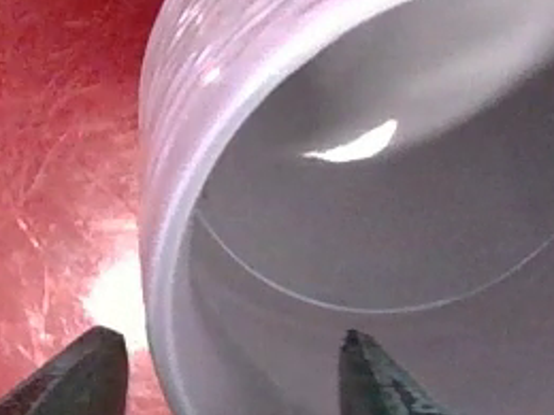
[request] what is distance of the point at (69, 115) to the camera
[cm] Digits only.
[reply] 19.5
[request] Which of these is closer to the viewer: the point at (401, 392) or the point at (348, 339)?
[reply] point at (401, 392)
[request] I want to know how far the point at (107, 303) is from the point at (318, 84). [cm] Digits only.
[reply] 7.3
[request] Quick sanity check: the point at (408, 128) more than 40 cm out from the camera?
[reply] no
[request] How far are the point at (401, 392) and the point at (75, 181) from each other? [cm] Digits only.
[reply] 11.1
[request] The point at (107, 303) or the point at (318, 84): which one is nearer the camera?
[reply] point at (318, 84)
